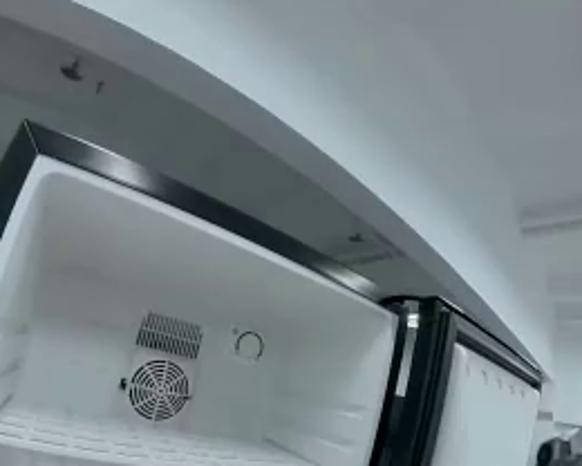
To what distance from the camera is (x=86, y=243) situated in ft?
0.895

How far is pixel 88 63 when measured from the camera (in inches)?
88.77

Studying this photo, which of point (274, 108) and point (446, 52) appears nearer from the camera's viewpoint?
point (274, 108)

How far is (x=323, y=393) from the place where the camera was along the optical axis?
377mm

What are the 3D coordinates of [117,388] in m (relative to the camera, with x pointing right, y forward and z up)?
(-0.206, 0.336, -0.175)

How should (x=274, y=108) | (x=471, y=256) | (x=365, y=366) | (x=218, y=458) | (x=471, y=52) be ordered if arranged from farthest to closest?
(x=471, y=256) > (x=471, y=52) > (x=274, y=108) > (x=365, y=366) > (x=218, y=458)

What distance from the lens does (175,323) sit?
1.325 feet

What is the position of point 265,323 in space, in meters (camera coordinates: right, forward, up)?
(-0.035, 0.457, -0.125)

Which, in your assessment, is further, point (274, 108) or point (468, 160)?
point (468, 160)

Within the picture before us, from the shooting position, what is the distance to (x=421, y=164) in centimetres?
210.1

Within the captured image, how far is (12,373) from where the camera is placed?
24.3 centimetres

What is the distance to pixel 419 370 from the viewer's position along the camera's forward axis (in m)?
0.312

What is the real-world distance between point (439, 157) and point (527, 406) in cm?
207.4

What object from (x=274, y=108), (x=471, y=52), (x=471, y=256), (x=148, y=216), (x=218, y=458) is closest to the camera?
(x=148, y=216)

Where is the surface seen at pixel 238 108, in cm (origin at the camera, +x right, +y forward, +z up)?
(-20.4, 138.6, 50.7)

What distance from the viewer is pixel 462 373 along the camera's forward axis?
0.331 metres

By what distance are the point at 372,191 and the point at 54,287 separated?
1558mm

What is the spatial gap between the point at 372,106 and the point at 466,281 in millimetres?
1350

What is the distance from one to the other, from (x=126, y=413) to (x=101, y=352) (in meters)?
0.080

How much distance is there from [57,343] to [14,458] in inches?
5.62

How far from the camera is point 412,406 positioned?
0.971 ft

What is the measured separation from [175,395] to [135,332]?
95 mm

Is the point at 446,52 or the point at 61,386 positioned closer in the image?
the point at 61,386
